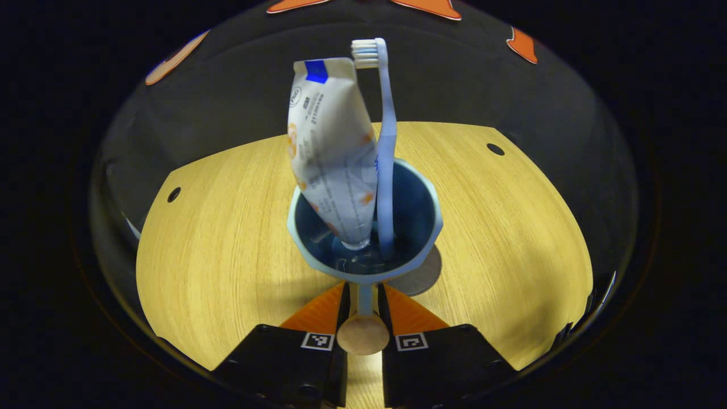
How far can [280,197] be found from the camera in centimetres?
25.9

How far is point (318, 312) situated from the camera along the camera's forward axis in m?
0.092

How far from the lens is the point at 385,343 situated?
6.0cm

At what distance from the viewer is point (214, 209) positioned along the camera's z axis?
24.0 cm

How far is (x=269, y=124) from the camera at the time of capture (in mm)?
349

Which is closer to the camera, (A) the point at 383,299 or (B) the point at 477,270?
(A) the point at 383,299

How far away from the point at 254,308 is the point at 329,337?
0.156m

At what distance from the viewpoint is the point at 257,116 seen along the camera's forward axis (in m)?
0.321

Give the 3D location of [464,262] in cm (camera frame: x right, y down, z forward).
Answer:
(12.8, 7.7, 19.4)

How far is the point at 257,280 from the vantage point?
0.581 ft

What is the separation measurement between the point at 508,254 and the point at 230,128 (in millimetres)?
629

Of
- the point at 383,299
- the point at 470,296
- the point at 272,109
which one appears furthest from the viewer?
the point at 272,109

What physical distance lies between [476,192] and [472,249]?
11.3cm

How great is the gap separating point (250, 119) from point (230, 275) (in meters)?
0.378

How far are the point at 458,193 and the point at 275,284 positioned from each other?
29.1 centimetres

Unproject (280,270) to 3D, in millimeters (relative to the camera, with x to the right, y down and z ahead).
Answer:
(-97, 83, 188)

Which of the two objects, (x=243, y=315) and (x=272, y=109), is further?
(x=272, y=109)

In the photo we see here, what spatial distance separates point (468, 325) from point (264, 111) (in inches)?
19.45

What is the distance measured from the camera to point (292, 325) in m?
0.075

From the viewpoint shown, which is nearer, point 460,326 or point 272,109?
point 460,326

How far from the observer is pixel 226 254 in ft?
0.638

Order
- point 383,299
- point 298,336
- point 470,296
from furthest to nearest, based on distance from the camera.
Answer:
point 470,296 → point 383,299 → point 298,336

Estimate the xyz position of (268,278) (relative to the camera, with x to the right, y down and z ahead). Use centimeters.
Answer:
(-11.2, 9.4, 18.1)
